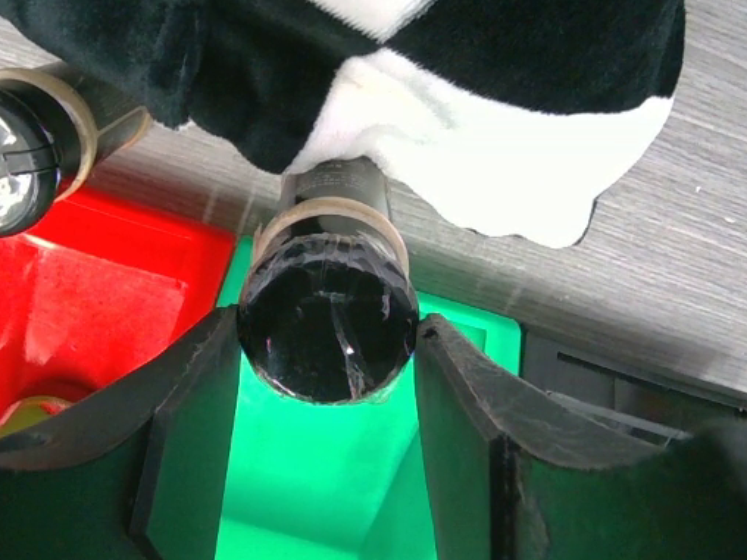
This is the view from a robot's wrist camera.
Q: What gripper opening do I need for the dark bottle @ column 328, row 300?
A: 38 millimetres
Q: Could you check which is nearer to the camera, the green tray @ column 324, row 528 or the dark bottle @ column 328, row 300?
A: the dark bottle
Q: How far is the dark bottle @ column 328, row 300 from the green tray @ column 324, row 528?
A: 245 millimetres
